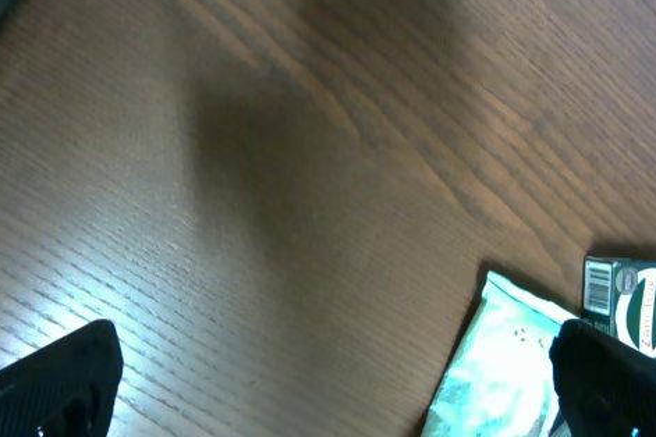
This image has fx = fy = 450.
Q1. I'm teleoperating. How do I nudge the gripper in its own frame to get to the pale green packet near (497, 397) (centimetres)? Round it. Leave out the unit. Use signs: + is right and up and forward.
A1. (9, -13, 10)

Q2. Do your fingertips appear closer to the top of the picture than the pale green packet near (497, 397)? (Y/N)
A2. Y.

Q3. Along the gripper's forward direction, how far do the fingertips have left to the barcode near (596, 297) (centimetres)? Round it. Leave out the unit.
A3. 15

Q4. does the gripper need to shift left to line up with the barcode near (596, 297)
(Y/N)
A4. N.

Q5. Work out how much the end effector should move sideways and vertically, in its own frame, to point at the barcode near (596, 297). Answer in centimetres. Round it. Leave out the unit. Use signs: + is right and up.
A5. (16, -11)

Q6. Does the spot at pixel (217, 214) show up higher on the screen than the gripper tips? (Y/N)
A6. Y.

